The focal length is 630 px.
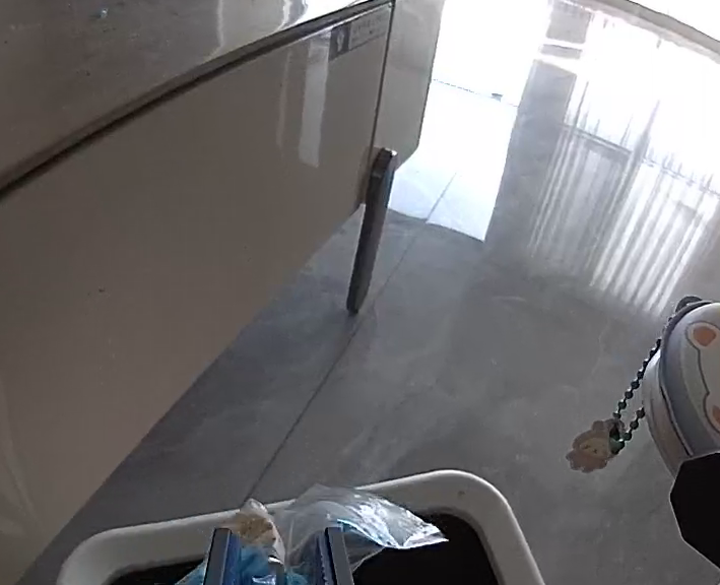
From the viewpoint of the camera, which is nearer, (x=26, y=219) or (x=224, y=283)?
(x=26, y=219)

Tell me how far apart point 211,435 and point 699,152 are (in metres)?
1.671

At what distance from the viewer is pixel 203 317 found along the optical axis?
16.75 inches

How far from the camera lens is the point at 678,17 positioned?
10.540ft

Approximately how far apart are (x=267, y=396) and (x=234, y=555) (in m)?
0.579

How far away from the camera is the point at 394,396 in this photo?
69.8 cm

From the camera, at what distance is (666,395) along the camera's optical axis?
0.098 metres

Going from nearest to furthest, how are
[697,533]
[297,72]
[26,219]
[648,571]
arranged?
[697,533] < [26,219] < [297,72] < [648,571]

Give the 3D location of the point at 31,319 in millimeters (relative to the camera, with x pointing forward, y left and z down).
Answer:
(258, 148, 8)

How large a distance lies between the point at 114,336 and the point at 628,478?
23.18 inches

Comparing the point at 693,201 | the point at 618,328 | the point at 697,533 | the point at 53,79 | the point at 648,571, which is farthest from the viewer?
the point at 693,201

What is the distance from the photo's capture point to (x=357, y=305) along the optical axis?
788 mm

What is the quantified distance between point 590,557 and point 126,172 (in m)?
0.559

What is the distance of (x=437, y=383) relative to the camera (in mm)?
723

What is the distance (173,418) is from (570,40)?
7.812ft

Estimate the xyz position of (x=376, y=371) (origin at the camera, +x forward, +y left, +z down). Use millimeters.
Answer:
(722, -19, 91)

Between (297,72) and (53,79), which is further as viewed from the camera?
(297,72)

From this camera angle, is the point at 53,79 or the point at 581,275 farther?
the point at 581,275

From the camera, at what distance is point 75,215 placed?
0.261m

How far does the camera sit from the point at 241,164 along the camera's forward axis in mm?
389

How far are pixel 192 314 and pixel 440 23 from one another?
46.1 centimetres

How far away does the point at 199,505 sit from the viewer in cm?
55.4

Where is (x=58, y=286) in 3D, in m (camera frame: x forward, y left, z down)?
(0.268, 0.139, -0.006)
